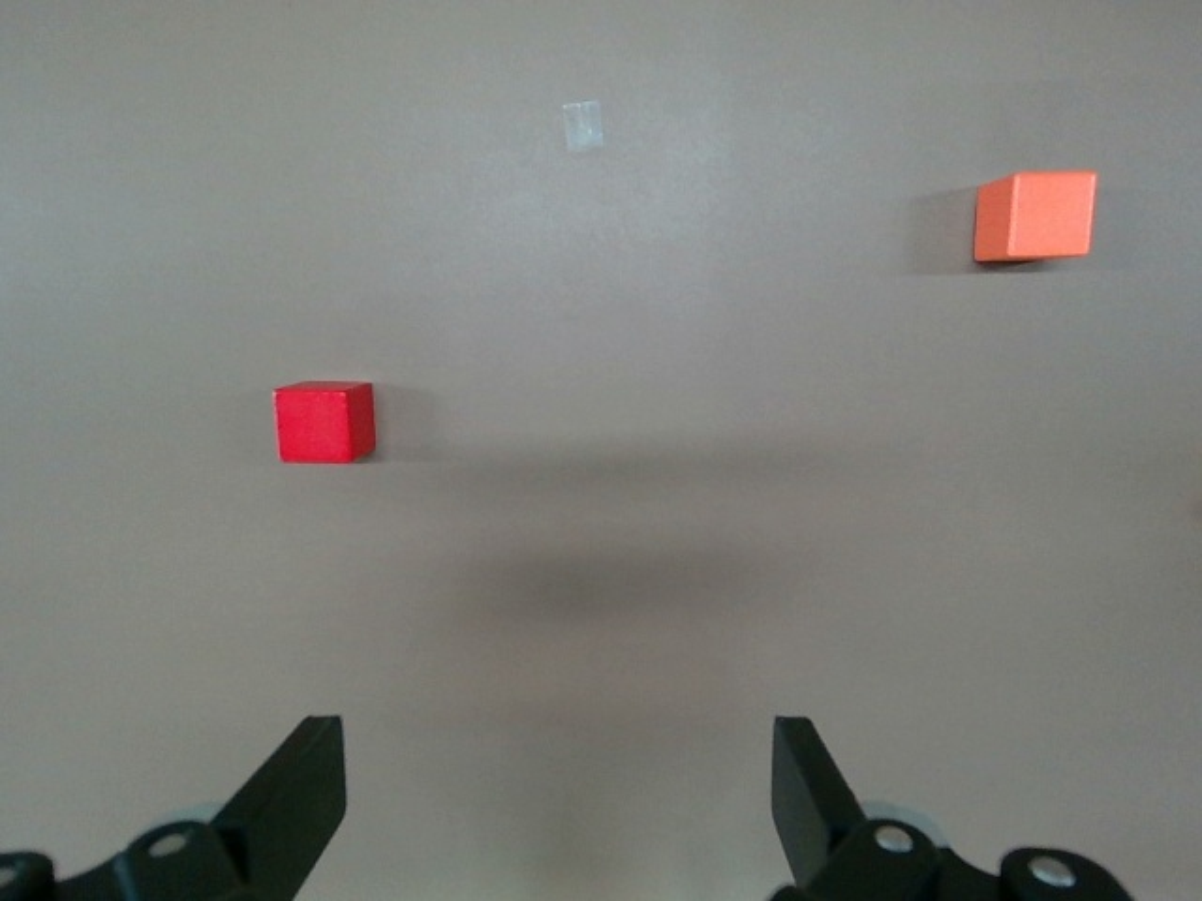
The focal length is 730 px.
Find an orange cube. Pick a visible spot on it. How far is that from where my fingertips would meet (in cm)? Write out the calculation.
Where the fingertips would meet: at (561, 733), depth ~ 16.4 cm
Orange cube: at (1033, 214), depth ~ 43.4 cm
Forward = object depth - fingertip depth = 43.4 - 16.4 = 27.0 cm
Right of the fingertips ~ 26.7 cm
Down from the fingertips ~ -20.9 cm
Straight-line distance = sqrt(forward**2 + right**2 + down**2) = sqrt(27.0**2 + 26.7**2 + (-20.9)**2) = 43.3 cm
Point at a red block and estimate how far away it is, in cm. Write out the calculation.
Pixel: (323, 417)
Edges: (277, 422), (374, 422)
Apparent size = 374 - 277 = 97 px
True size ~ 6.2 cm
Distance = focal length * true size / apparent size = 730 * 6.2 / 97 = 46.7 cm
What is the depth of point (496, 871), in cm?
58.5
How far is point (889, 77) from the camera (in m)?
0.459
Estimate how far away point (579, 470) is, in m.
0.516
